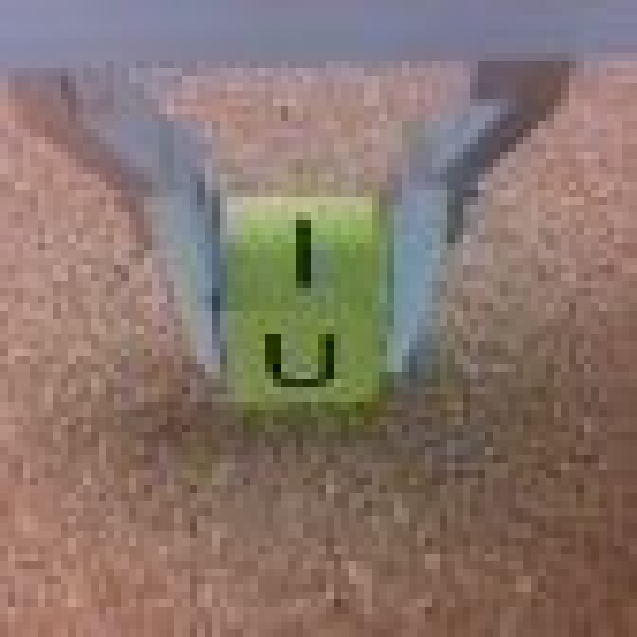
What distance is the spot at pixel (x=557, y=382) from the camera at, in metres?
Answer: 0.220 metres, roughly.
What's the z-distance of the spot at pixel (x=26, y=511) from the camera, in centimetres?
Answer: 20.0 centimetres, roughly.
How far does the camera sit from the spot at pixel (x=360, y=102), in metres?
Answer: Close to 0.302 metres.
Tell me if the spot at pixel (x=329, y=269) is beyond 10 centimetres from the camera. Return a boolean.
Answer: True
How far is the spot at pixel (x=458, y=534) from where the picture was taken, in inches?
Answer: Its depth is about 7.6 inches.
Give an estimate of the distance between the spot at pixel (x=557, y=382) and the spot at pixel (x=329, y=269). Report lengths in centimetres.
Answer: Looks like 8.1 centimetres.
